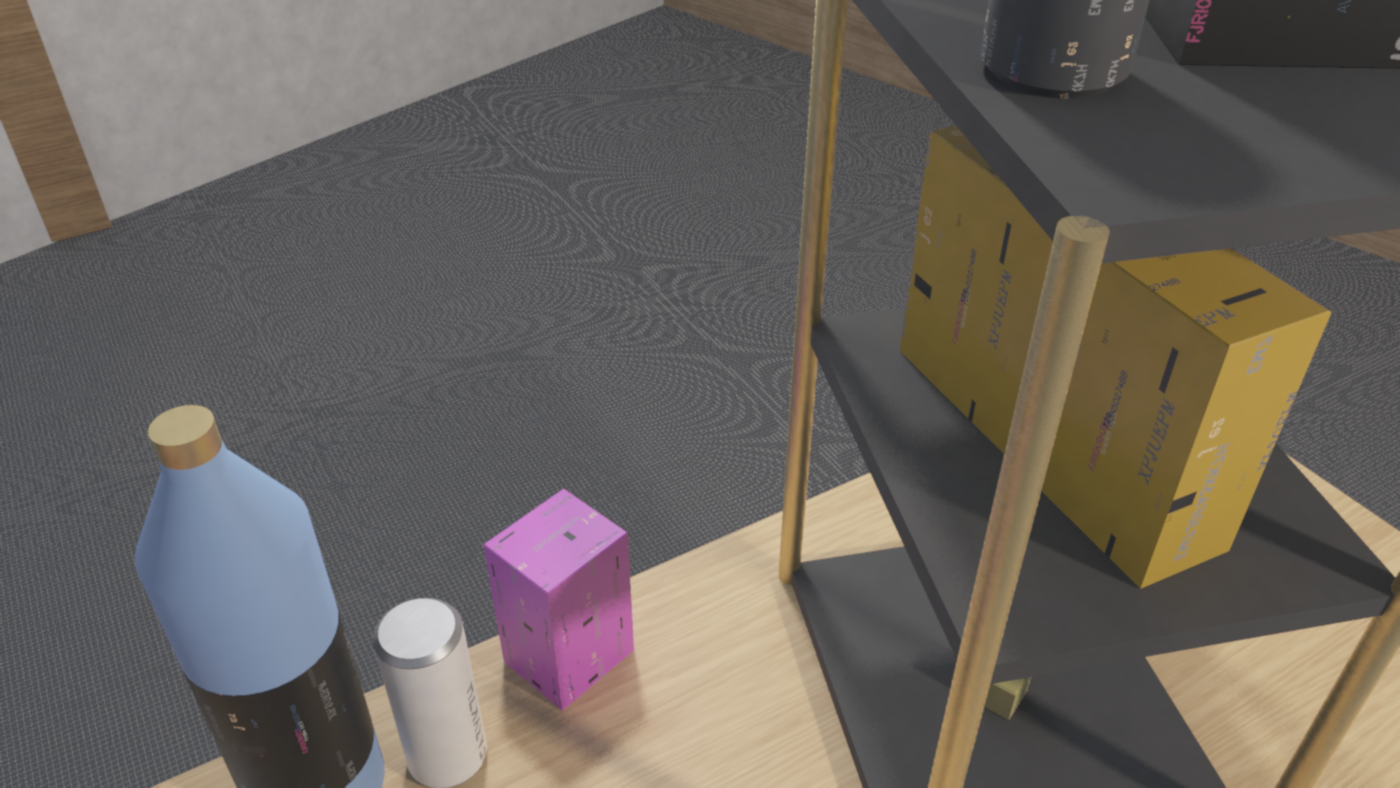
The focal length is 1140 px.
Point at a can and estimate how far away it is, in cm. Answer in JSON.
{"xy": [431, 691], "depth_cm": 68.1}
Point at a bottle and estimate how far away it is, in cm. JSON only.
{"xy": [252, 615], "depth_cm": 58.7}
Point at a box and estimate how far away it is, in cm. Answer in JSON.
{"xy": [1141, 377], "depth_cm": 51.7}
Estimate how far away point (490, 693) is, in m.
0.807
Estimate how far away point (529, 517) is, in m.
0.768
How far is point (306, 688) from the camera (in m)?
0.639
